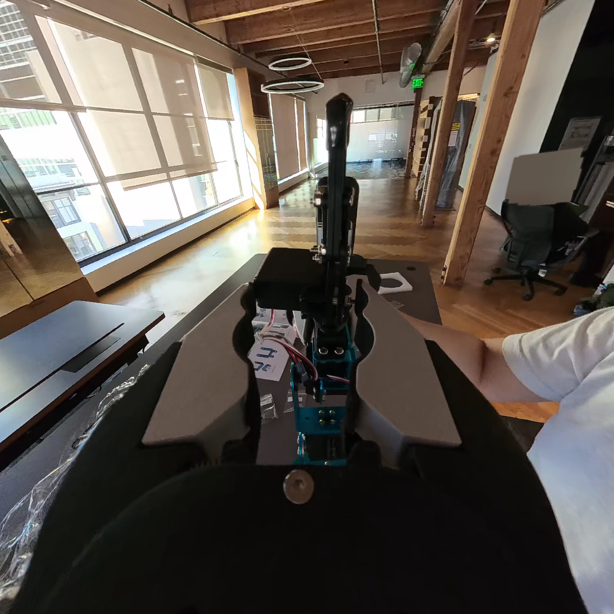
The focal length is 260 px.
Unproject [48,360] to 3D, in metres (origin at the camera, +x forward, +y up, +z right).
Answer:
(1.268, -0.265, -1.271)

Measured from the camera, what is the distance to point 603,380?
26.9 centimetres

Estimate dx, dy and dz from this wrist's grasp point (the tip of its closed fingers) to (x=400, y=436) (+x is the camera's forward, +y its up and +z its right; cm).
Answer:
(-9.0, -4.6, 2.3)

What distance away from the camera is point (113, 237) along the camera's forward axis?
3.618 m

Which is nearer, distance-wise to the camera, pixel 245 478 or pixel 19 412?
pixel 245 478

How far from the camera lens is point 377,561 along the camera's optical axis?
4.1 centimetres

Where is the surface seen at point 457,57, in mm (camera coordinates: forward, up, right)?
(3534, 3429, 2060)

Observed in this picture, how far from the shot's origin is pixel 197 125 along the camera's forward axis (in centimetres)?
486.0

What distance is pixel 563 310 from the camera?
2437mm

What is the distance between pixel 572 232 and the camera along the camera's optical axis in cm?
233.2

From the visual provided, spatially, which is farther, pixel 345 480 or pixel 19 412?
pixel 19 412

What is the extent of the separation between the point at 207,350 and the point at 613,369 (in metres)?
0.397

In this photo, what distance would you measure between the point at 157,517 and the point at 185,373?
0.039 metres

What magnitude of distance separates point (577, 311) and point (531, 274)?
0.572 m

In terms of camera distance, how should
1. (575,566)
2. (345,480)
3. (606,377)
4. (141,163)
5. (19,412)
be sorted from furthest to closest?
(141,163) > (19,412) > (606,377) > (575,566) > (345,480)

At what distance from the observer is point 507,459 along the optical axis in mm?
58

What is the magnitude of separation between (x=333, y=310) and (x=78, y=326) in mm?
1926

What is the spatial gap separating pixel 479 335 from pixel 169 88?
566.5 cm

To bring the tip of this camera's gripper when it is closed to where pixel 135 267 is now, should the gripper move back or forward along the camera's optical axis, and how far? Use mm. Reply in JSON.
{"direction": "forward", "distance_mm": 3470}

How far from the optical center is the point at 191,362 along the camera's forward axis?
8.3 cm

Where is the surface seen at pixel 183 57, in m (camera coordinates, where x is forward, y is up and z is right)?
(4.278, 4.140, -2.058)

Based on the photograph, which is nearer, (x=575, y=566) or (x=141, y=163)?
(x=575, y=566)

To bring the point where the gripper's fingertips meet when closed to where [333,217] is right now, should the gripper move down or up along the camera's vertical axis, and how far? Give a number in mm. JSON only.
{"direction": "up", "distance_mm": 25}

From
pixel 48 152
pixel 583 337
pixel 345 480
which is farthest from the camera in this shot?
pixel 48 152

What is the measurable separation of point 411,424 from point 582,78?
579.4 centimetres

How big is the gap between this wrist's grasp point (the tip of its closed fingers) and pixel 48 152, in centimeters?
423.4

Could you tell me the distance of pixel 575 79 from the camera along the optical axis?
3.427 m
